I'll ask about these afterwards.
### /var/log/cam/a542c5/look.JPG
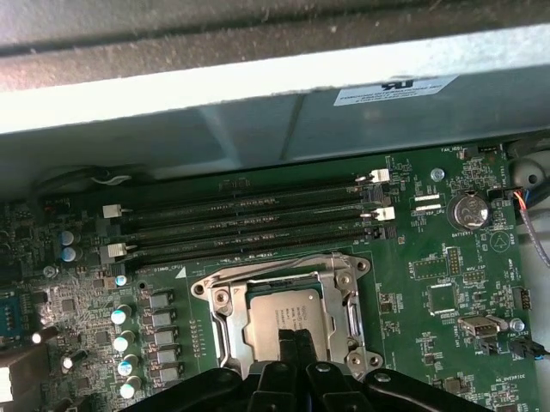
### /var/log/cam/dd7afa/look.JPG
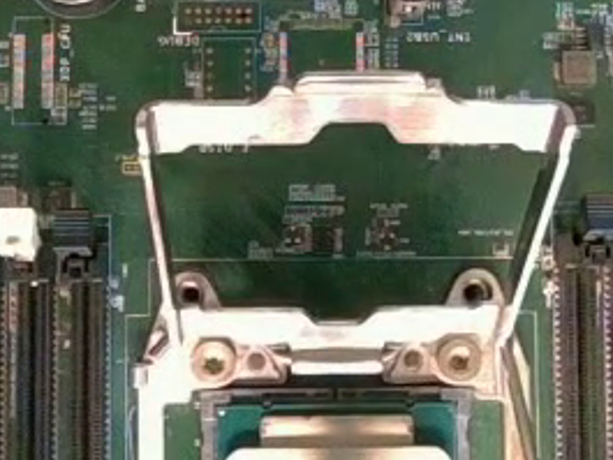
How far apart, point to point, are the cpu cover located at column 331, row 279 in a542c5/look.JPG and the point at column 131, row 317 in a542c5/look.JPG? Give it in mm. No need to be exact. 115 millimetres
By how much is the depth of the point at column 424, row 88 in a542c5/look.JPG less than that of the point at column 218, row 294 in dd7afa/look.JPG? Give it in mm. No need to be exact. 87 millimetres
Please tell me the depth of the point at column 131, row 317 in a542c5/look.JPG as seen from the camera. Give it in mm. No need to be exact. 192 millimetres
